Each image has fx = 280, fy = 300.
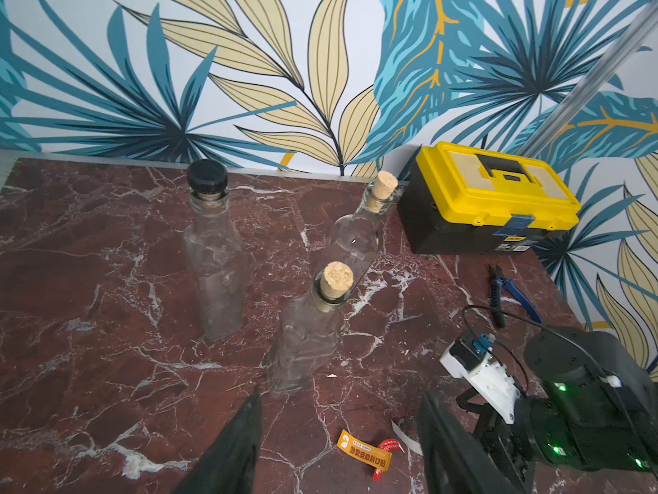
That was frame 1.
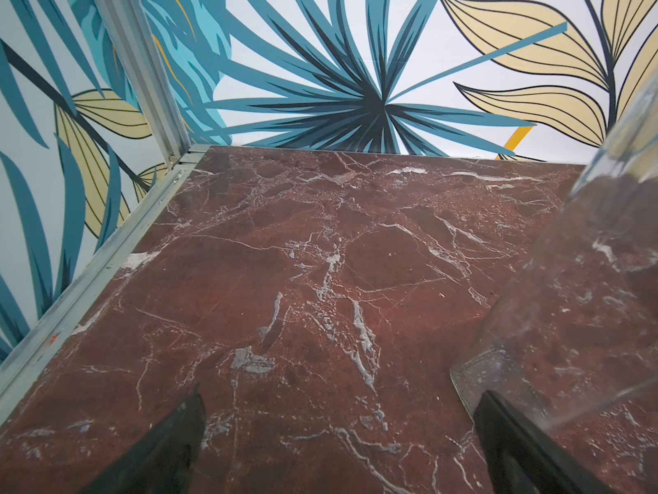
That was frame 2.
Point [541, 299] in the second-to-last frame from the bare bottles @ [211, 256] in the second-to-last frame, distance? 0.745 metres
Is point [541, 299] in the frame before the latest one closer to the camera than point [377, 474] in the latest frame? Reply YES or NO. NO
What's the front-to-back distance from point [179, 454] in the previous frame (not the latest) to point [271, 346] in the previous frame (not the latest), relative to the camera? 0.093 metres
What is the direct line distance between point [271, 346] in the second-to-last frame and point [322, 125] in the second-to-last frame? 0.435 metres
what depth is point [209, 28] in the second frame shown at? 0.350 metres
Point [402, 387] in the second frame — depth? 0.188 metres
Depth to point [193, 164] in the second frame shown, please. 0.380 metres
